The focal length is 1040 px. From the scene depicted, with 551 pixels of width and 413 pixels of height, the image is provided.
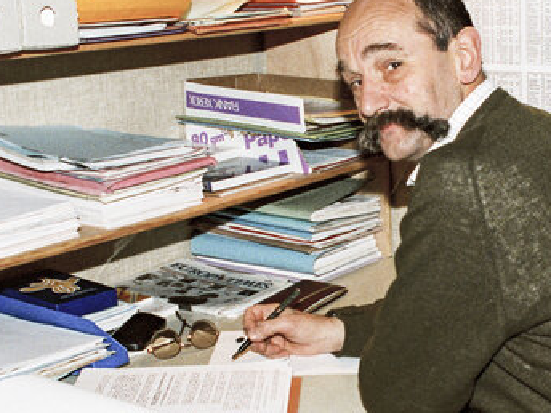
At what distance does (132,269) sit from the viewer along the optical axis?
2.20m

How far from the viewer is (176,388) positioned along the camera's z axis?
158 centimetres

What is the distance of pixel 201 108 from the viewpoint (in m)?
2.21

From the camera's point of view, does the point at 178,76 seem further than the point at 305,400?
Yes

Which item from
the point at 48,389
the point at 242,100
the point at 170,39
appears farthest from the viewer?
the point at 242,100

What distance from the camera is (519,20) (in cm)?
205

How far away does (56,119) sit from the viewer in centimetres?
204

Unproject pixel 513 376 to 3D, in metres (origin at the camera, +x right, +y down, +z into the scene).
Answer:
(0.35, 0.25, 1.49)

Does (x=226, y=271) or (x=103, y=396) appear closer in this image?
(x=103, y=396)

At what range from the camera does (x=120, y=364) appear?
1764 millimetres

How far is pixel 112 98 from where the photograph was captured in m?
2.13

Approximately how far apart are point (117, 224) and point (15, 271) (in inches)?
14.5

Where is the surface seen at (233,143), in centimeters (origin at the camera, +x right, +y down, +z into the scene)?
(-8, -13, 214)

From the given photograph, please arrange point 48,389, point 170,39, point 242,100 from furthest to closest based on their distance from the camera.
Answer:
point 242,100, point 170,39, point 48,389

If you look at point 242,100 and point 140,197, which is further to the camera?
point 242,100

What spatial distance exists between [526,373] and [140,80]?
1.08 metres

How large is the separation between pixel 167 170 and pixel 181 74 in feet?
1.73

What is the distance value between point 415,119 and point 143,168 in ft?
1.50

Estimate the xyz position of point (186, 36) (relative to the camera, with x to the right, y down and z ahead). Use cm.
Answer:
(-15, -29, 180)

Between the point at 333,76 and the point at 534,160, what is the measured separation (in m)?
0.91

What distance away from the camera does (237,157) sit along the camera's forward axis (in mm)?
2112

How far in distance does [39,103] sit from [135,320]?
46cm

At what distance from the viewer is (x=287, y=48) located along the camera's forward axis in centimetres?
239
